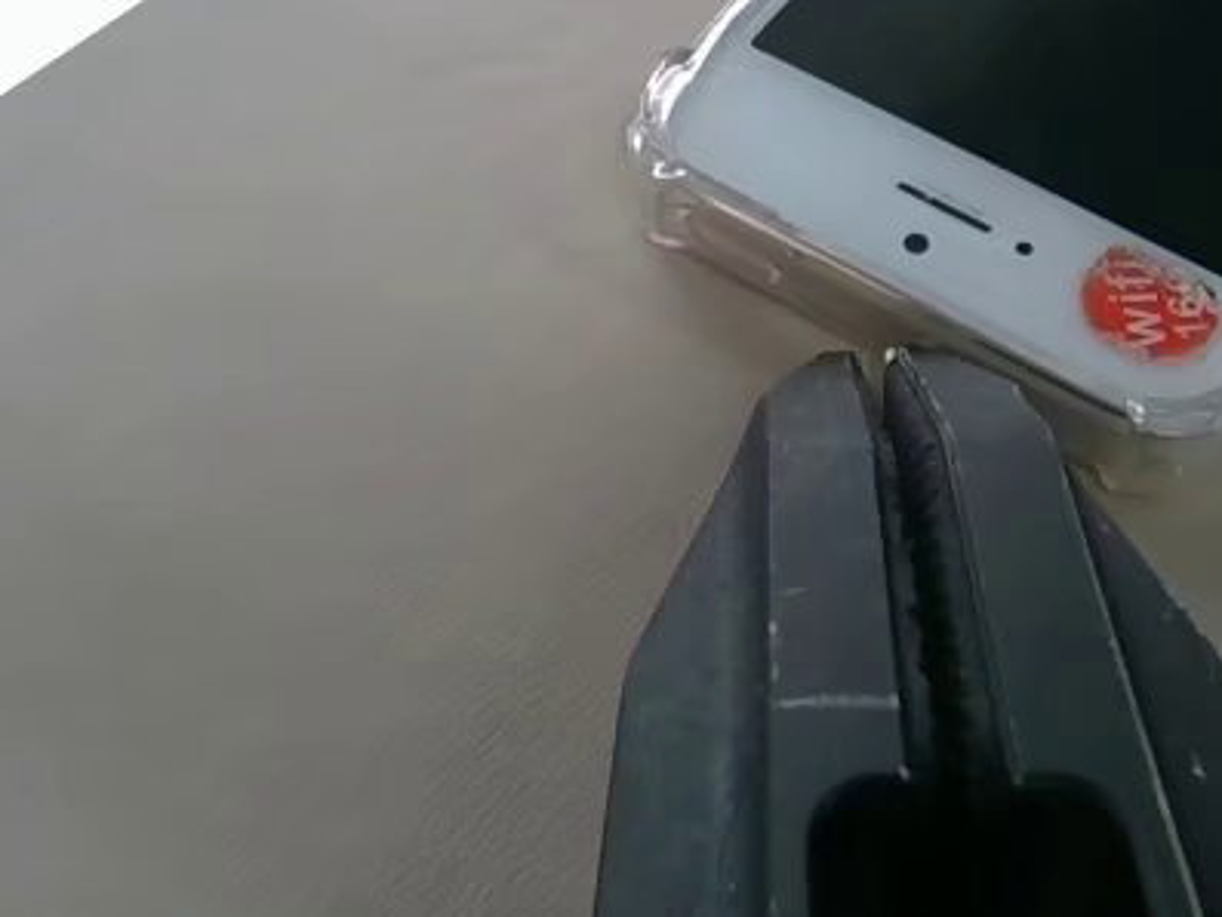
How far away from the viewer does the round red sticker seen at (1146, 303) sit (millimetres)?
106 millimetres
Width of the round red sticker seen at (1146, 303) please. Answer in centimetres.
1.2 centimetres
